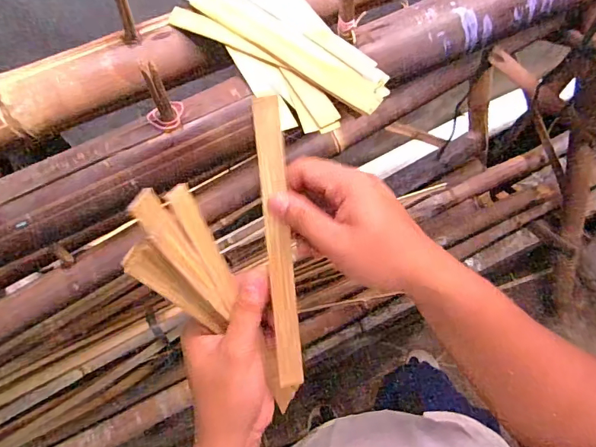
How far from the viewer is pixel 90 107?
1.510 feet

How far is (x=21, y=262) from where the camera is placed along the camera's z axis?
0.72m

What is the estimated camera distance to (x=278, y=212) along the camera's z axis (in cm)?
34.5

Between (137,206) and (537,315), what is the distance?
1.60 meters

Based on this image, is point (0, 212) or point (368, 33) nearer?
point (0, 212)

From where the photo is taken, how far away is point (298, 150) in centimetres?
74.4

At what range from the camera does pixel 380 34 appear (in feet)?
1.44

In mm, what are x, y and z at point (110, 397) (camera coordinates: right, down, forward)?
(-443, 414, 1085)

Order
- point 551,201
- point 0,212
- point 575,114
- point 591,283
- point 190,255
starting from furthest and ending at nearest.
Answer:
1. point 591,283
2. point 551,201
3. point 575,114
4. point 0,212
5. point 190,255

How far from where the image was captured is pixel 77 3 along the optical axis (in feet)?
2.09

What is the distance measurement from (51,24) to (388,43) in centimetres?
50.2

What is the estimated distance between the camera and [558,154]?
1.14 m

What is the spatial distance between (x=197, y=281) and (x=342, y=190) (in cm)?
12.4

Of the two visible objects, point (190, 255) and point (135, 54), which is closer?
point (190, 255)

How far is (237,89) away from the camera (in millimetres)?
422

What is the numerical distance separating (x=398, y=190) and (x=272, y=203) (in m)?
0.99

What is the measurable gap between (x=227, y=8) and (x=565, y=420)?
47.7 cm

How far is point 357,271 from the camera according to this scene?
0.33 m

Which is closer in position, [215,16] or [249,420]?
[249,420]

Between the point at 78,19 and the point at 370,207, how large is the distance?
57.6 centimetres

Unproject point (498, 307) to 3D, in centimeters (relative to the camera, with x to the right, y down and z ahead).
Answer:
(15.7, 6.5, 34.8)

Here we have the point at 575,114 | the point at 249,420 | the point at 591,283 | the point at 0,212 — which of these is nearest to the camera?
the point at 249,420

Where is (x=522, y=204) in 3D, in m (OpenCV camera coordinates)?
(0.619, -0.052, 1.220)
